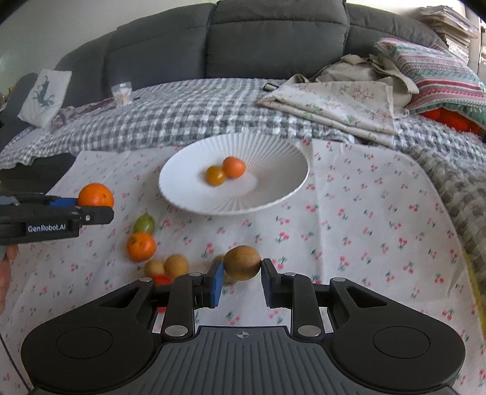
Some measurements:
**I need the width of the yellow-orange fruit seen at (215, 175). Measure in inches. Leave out the unit.**
1.2

**The green fruit seen at (144, 222) — depth, in inches? Leave out the unit.**
10.4

**distance from camera to the small brown fruit seen at (242, 266), in inches? Leave out the unit.**
5.3

